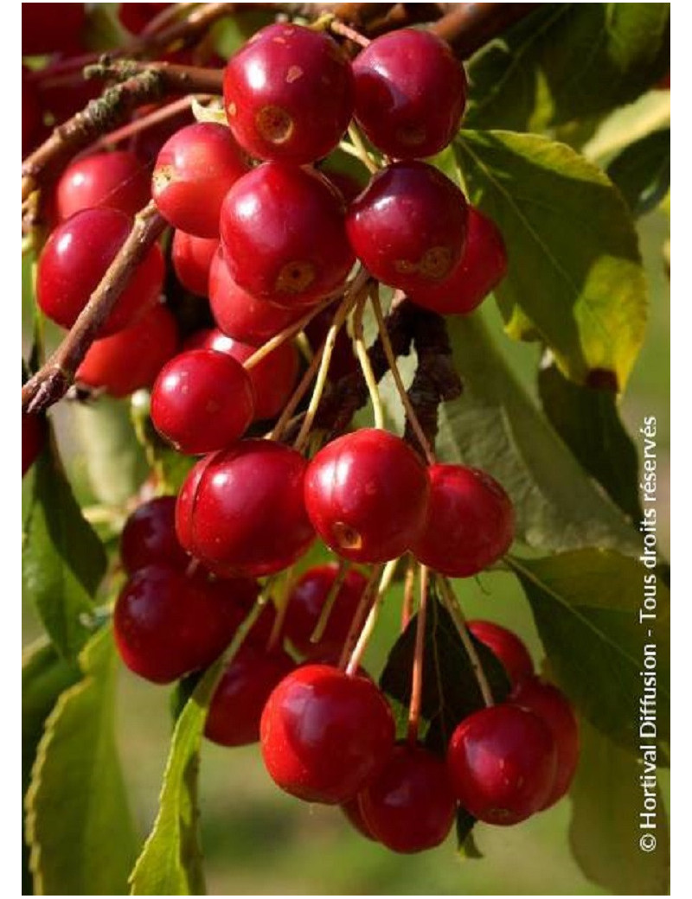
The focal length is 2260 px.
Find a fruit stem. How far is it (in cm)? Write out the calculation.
Pixel: (419, 659)
Edges: (411, 744), (424, 564)
Size in the image = sqrt((424 - 411)^2 + (744 - 564)^2) = 180 px
Physical size: about 3.5 cm
Depth = focal length * physical size / size in the image = 2260 * 3.5 / 180 = 43.9 cm
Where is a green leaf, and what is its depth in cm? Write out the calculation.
Pixel: (561, 251)
Edges: (502, 131), (624, 383)
Size in the image = sqrt((624 - 502)^2 + (383 - 131)^2) = 280 px
Physical size: about 5.8 cm
Depth = focal length * physical size / size in the image = 2260 * 5.8 / 280 = 46.8 cm
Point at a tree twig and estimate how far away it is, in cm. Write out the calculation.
Pixel: (92, 315)
Edges: (30, 411), (156, 211)
Size in the image = sqrt((156 - 30)^2 + (411 - 211)^2) = 236 px
Physical size: about 4.2 cm
Depth = focal length * physical size / size in the image = 2260 * 4.2 / 236 = 40.2 cm
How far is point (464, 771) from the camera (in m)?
0.43
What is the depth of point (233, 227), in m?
0.40
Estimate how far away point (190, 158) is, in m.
0.41
